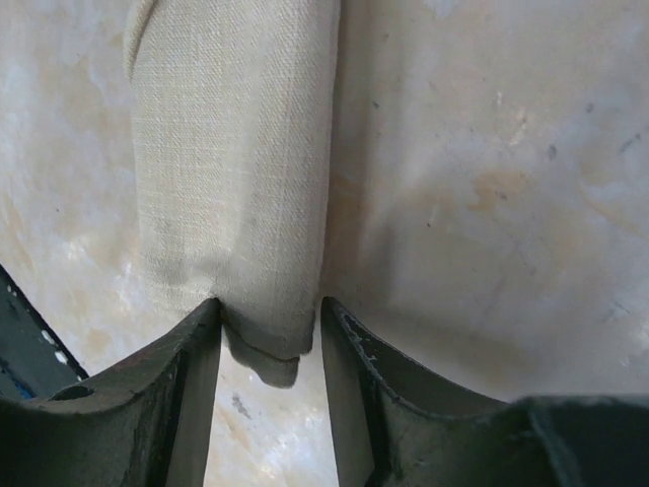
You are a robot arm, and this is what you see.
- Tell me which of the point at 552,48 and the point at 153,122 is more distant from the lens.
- The point at 153,122
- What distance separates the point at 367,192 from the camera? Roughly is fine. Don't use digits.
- Fourteen centimetres
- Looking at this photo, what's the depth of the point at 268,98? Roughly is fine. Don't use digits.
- Twelve centimetres
